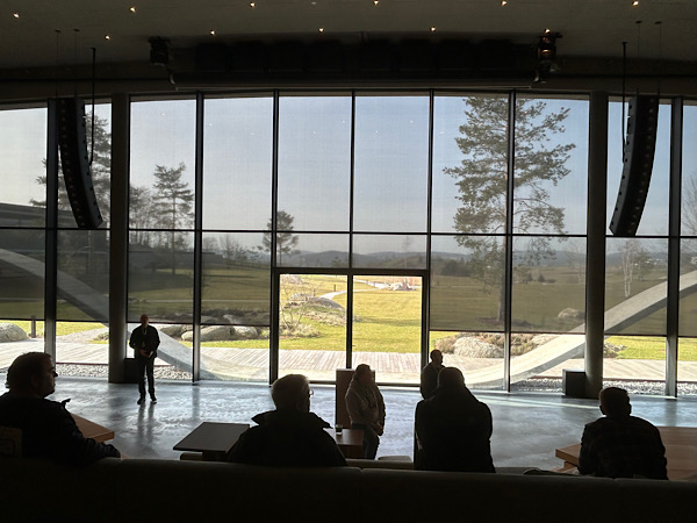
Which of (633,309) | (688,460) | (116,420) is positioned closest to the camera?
(688,460)

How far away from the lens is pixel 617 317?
980 centimetres

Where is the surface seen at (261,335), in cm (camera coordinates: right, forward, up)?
(-167, 1013, -142)

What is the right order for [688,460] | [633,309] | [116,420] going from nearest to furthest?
1. [688,460]
2. [116,420]
3. [633,309]

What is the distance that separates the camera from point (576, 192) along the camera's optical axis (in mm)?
9805

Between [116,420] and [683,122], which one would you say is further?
[683,122]

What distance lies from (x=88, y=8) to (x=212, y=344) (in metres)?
6.00

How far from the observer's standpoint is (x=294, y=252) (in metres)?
10.1

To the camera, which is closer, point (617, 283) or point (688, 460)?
point (688, 460)

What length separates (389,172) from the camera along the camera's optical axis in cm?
997

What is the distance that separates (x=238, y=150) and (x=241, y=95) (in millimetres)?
1047

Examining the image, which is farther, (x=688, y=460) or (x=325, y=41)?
(x=325, y=41)

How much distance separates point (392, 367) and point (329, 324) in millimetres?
1451

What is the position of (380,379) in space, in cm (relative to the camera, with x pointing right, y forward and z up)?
(61, 1010, -226)

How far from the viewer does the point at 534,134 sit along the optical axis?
32.2ft

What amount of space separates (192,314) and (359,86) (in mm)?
5309

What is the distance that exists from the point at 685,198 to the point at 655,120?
268cm

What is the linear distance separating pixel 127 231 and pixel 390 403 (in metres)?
6.04

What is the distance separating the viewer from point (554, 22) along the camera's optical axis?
8.00 metres

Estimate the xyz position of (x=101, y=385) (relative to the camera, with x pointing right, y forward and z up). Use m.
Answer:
(-4.64, 9.88, -2.32)

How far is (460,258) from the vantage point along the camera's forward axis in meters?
9.91

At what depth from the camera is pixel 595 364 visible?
955 cm

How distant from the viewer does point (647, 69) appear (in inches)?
371
